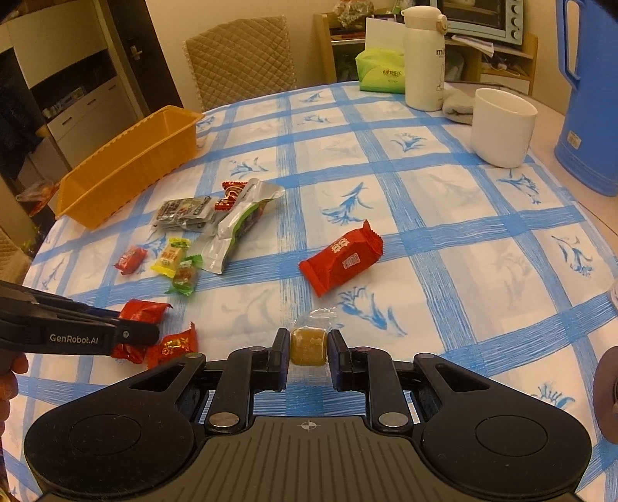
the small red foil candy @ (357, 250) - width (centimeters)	3.0
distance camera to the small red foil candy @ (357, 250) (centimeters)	21.2
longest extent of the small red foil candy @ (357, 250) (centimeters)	6.4
